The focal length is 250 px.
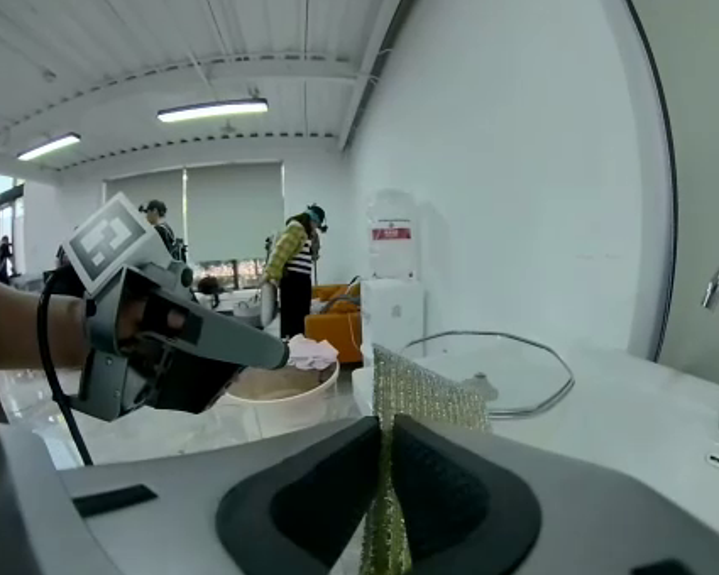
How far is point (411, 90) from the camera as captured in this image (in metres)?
1.40

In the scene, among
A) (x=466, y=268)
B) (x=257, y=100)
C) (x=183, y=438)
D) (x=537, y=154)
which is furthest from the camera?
(x=257, y=100)

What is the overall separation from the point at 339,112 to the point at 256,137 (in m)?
1.60

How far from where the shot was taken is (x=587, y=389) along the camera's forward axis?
33.8cm

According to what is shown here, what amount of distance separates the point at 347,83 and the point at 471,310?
2.71 meters

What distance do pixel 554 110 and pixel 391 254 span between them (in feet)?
3.20

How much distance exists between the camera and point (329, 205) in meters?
4.09

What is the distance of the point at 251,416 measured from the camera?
1070mm

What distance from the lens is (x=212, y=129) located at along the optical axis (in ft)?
11.59

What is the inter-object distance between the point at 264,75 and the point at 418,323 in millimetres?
2723

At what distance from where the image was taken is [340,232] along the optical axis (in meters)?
4.08

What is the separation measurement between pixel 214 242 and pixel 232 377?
4720mm

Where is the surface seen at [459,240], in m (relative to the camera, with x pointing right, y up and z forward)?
(0.423, 0.201, 1.021)

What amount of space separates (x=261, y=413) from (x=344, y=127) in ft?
12.35

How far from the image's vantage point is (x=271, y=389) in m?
1.33

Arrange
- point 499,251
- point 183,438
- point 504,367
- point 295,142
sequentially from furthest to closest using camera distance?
point 295,142 > point 183,438 > point 499,251 > point 504,367

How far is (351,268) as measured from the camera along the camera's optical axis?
397.1 centimetres

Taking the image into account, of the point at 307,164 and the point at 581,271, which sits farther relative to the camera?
the point at 307,164

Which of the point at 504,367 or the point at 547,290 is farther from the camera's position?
the point at 547,290

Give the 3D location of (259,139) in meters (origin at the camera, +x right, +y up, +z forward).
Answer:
(-1.741, 2.507, 3.915)

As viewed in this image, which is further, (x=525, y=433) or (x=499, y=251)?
(x=499, y=251)

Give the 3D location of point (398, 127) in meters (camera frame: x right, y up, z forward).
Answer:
(0.266, 1.190, 1.695)

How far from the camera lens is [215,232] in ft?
13.60
